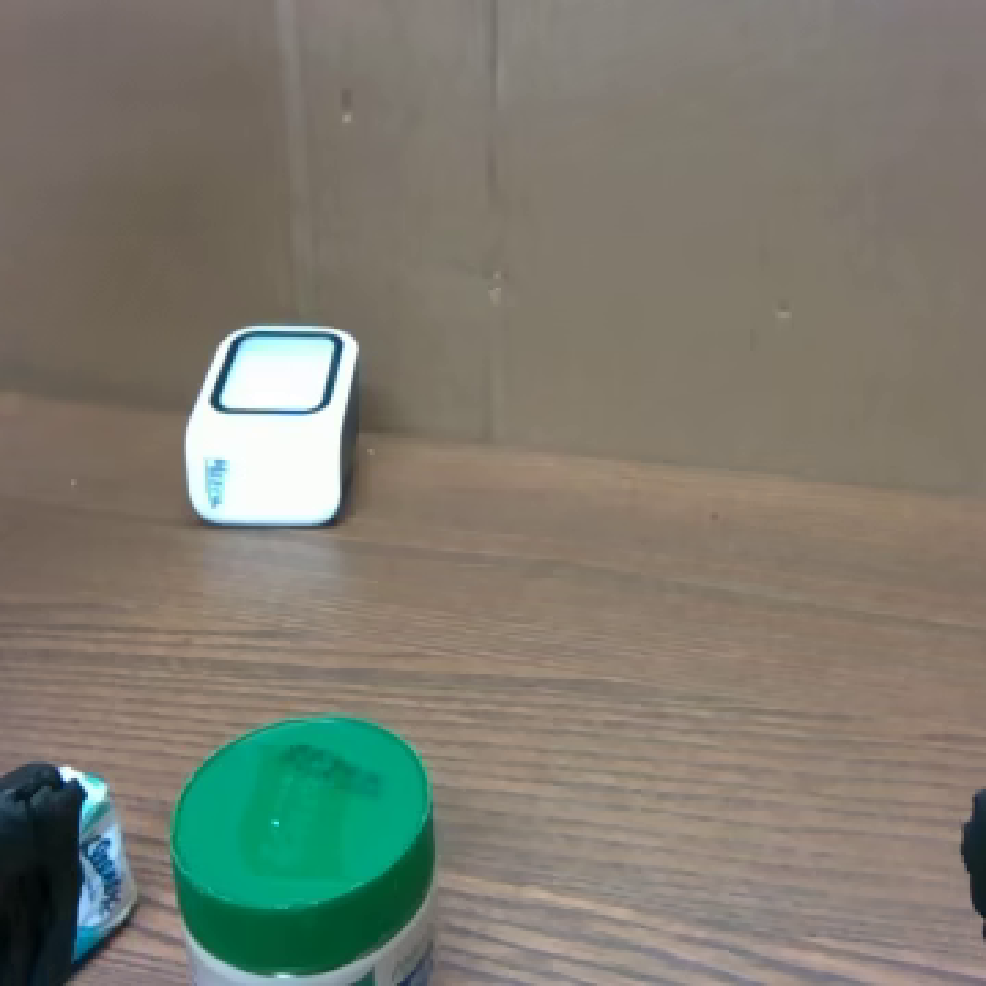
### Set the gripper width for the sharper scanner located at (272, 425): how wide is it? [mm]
~95 mm.

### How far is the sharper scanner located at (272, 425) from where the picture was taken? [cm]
~51.2 cm.

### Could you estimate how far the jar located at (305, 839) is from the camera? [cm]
~21.2 cm.

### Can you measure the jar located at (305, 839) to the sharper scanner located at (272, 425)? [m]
~0.338 m.

